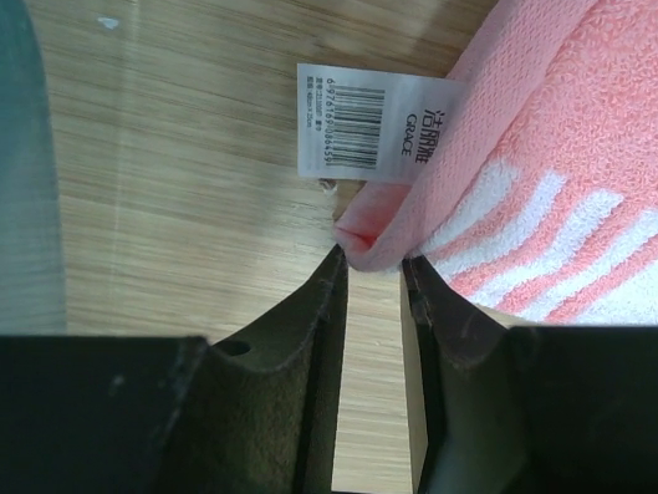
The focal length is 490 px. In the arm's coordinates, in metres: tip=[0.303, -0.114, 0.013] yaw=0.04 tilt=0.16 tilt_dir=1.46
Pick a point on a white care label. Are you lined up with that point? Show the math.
White care label: pixel (371, 126)
Going straight down, the gripper lands at: (377, 257)
Gap right in the image ≈ -0.001 m
Gap up in the image ≈ 0.047 m
Image right, in the arm's axes = (cos(yaw), sin(yaw)) = (cos(0.04), sin(0.04)) = (0.999, 0.040)
Image up, in the arm's axes = (-sin(yaw), cos(yaw)) = (-0.040, 0.999)
Move = gap right · image right + gap up · image up = -0.001 · (0.999, 0.040) + 0.047 · (-0.040, 0.999) = (-0.003, 0.047) m
Target = tip + move = (0.303, -0.114) + (-0.003, 0.047) = (0.300, -0.067) m
Length of the move = √((-0.003)² + 0.047²) = 0.047 m
Lined up (within 0.02 m)? 0.047 ≥ 0.02, so no
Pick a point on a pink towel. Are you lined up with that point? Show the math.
Pink towel: pixel (601, 186)
Going straight down, the gripper lands at: (377, 257)
Gap right in the image ≈ 0.059 m
Gap up in the image ≈ 0.031 m
Image right, in the arm's axes = (cos(yaw), sin(yaw)) = (cos(0.04), sin(0.04)) = (0.999, 0.040)
Image up, in the arm's axes = (-sin(yaw), cos(yaw)) = (-0.040, 0.999)
Move = gap right · image right + gap up · image up = 0.059 · (0.999, 0.040) + 0.031 · (-0.040, 0.999) = (0.058, 0.033) m
Target = tip + move = (0.303, -0.114) + (0.058, 0.033) = (0.361, -0.081) m
Length of the move = √(0.058² + 0.033²) = 0.067 m
Lined up (within 0.02 m)? 0.067 ≥ 0.02, so no
